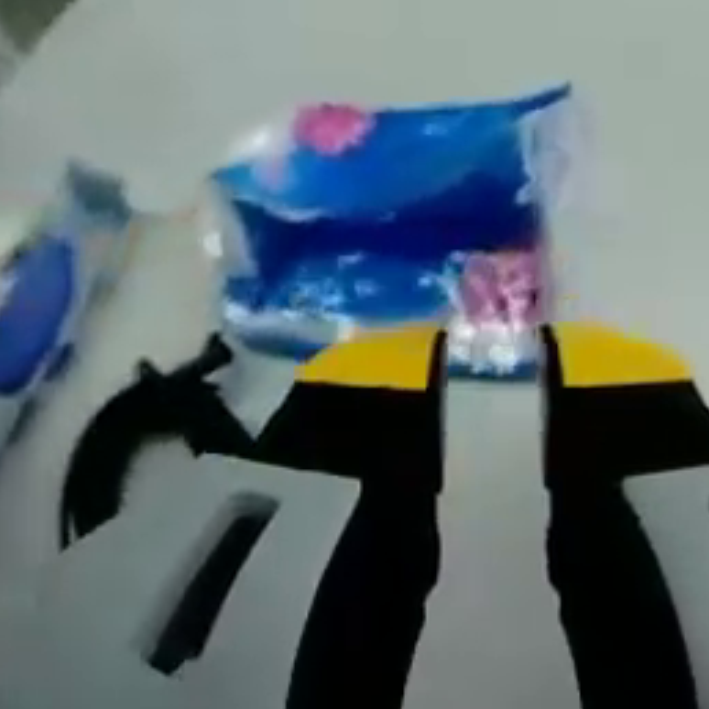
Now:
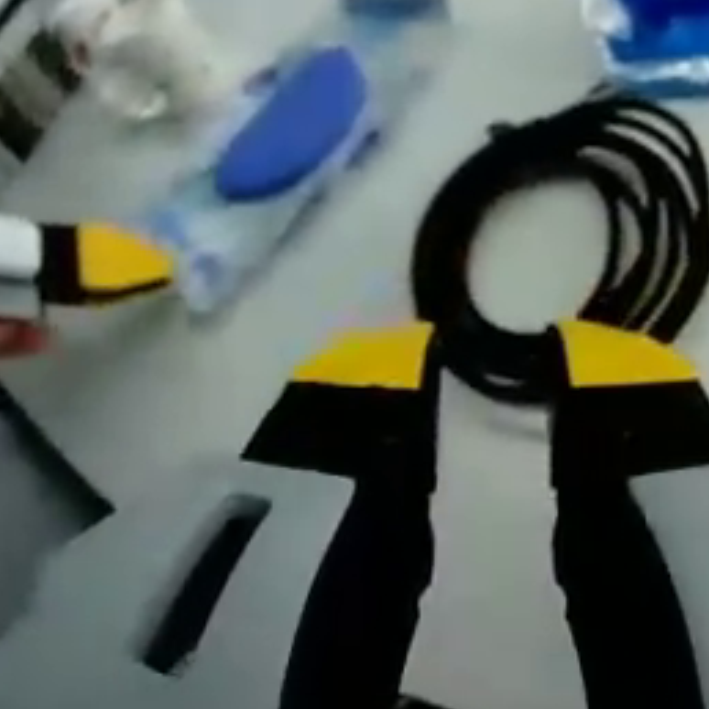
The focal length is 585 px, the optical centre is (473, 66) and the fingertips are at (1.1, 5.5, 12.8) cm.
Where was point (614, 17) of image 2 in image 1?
[237, 251]
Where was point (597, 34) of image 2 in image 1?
[224, 268]
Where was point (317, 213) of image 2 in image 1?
[33, 417]
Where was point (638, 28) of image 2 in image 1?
[263, 265]
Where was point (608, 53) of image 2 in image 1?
[228, 296]
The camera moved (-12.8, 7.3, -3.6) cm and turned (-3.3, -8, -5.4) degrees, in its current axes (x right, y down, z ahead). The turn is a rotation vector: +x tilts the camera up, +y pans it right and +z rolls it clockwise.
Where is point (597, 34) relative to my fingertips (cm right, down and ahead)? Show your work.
Match in image 1: (224, 268)
Lens distortion: too large to triangulate
Depth by eye ≈ 24.9 cm
Right of the camera = (x − centre x) × depth ÷ focal length = (597 − 473) × 24.9 ÷ 585 = 5.3 cm
Down from the camera = (y − centre y) × depth ÷ focal length = (34 − 66) × 24.9 ÷ 585 = -1.4 cm
Offset = (right, down, depth) − fingertips = (5.3, -1.4, 24.9) − (1.1, 5.5, 12.8) = (4.2, -6.9, 12.1) cm
Would closing now pinch that exact spot? no
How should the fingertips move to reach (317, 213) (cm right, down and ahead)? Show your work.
Match in image 1: (33, 417)
Lens distortion: too large to triangulate
Depth by eye ≈ 26.2 cm
Right of the camera ≈ -7.3 cm
Down from the camera ≈ 6.9 cm
Offset = (right, down, depth) − fingertips = (-7.3, 6.9, 26.2) − (1.1, 5.5, 12.8) = (-8.4, 1.4, 13.4) cm
Would closing now pinch that exact spot? no
